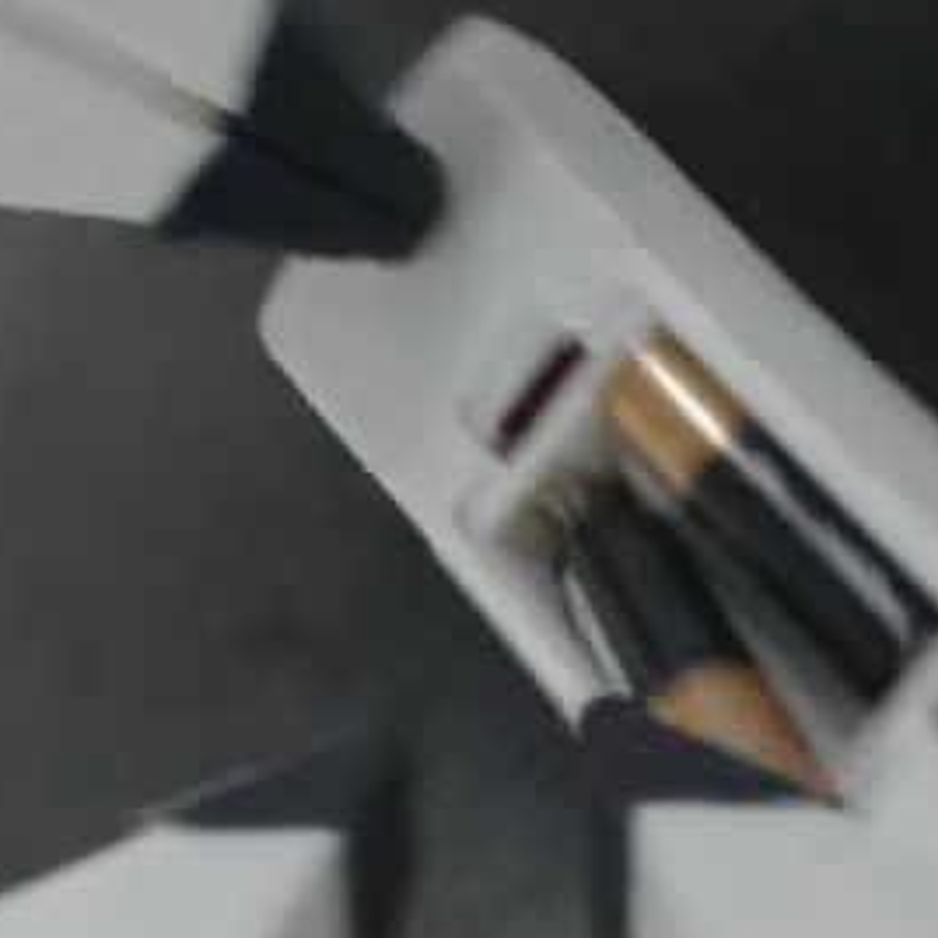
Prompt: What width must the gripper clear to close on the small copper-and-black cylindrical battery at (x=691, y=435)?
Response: 12 mm

